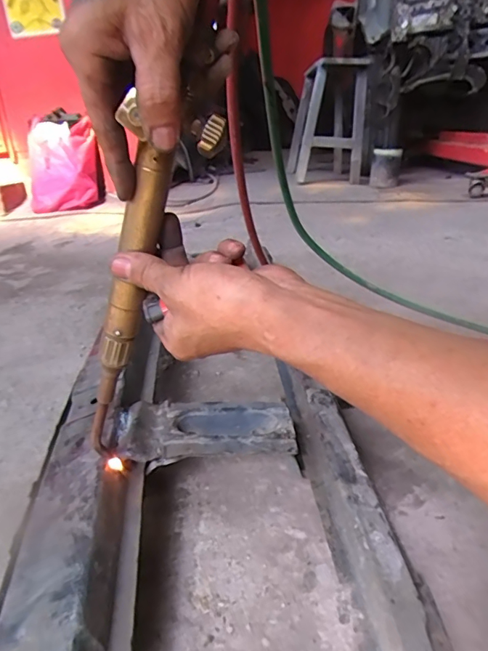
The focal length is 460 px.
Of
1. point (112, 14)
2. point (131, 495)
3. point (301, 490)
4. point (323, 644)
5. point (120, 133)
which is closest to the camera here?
point (112, 14)

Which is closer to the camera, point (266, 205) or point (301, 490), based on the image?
point (301, 490)

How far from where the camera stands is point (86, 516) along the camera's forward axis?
39.5 cm

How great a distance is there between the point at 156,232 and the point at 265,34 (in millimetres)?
278

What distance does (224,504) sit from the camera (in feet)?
1.77

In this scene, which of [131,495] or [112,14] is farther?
[131,495]

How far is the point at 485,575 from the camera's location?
43.5cm

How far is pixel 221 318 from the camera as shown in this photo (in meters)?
0.27

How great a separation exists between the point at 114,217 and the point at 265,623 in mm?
1938

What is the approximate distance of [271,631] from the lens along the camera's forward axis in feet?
1.31

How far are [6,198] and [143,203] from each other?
2.35 m

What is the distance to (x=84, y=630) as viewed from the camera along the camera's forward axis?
323 millimetres

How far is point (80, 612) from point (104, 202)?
6.953ft

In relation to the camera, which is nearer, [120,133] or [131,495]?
[120,133]

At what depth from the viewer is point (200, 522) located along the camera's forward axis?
518 mm

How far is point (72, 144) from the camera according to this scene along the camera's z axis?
2182 millimetres

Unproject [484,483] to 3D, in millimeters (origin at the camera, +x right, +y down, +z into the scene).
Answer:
(99, 65, 192)

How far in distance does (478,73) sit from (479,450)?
7.949 ft

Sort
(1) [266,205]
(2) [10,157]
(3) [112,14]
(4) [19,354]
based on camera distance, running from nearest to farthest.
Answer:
1. (3) [112,14]
2. (4) [19,354]
3. (1) [266,205]
4. (2) [10,157]

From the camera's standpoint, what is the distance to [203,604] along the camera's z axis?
16.86 inches

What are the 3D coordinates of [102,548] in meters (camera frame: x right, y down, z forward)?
(-0.117, 0.184, 0.383)

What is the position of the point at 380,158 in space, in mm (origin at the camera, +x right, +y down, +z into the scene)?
(749, -920, 2551)

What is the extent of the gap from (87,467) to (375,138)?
2.58 m
